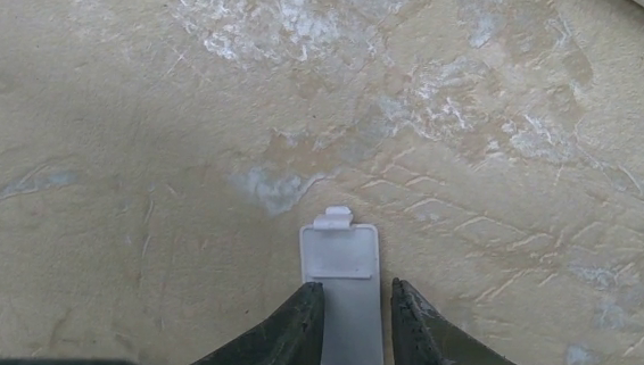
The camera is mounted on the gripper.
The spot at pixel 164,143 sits 0.15 metres from the camera.
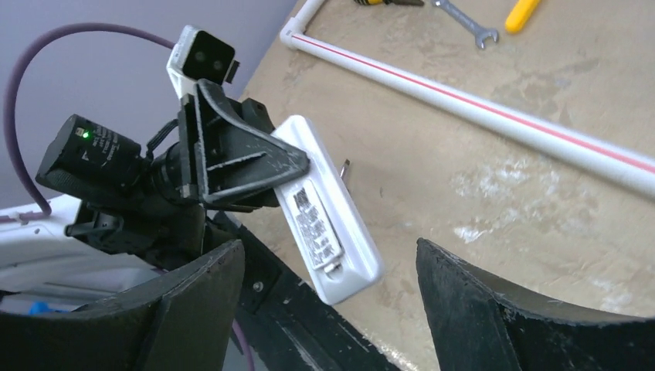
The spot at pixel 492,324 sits 0.08 metres from the camera.
